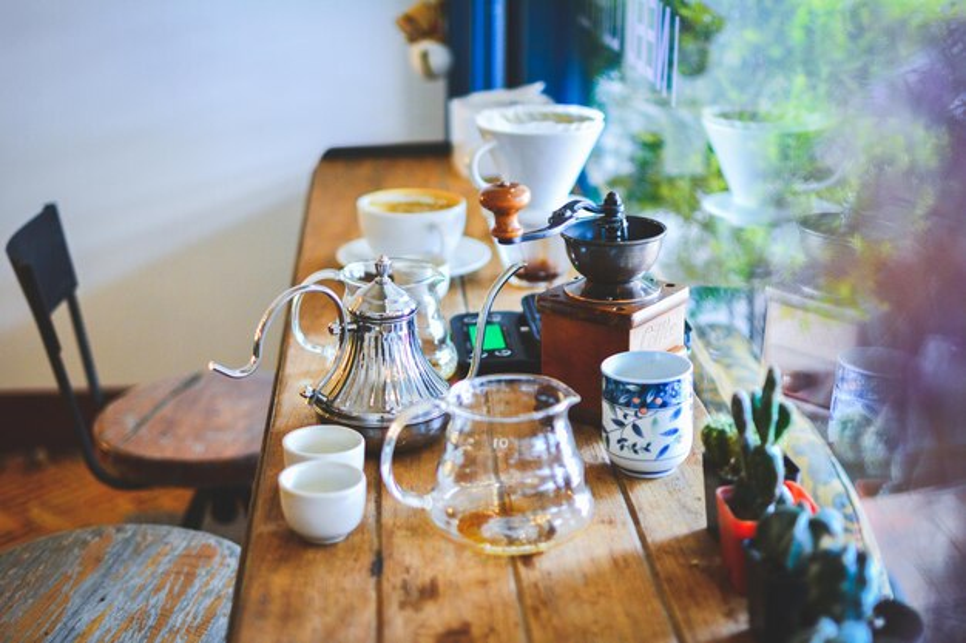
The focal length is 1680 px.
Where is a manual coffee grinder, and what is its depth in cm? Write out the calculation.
Pixel: (597, 290)
Edge pixels: (523, 185), (597, 420)
Size in the image = sqrt((597 - 523)^2 + (420 - 185)^2) = 246 px
True size: about 20.7 cm
Depth = focal length * true size / size in the image = 1680 * 20.7 / 246 = 141.4 cm
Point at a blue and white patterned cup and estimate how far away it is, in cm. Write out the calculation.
Pixel: (647, 410)
Edge pixels: (645, 350), (648, 477)
Size in the image = sqrt((648 - 645)^2 + (477 - 350)^2) = 127 px
True size: about 10.1 cm
Depth = focal length * true size / size in the image = 1680 * 10.1 / 127 = 133.6 cm
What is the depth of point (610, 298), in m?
1.406
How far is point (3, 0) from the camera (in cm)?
253.4
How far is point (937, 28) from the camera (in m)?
1.189
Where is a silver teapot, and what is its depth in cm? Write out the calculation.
Pixel: (372, 358)
Edge pixels: (209, 364), (477, 358)
Size in the image = sqrt((477 - 209)^2 + (364 - 358)^2) = 268 px
True size: about 22.5 cm
Depth = focal length * true size / size in the image = 1680 * 22.5 / 268 = 141.0 cm
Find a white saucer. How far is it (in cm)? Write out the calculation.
Pixel: (457, 269)
Edge pixels: (335, 252), (489, 256)
Size in the image = sqrt((489 - 335)^2 + (256 - 252)^2) = 154 px
True size: about 17.4 cm
Depth = focal length * true size / size in the image = 1680 * 17.4 / 154 = 189.8 cm
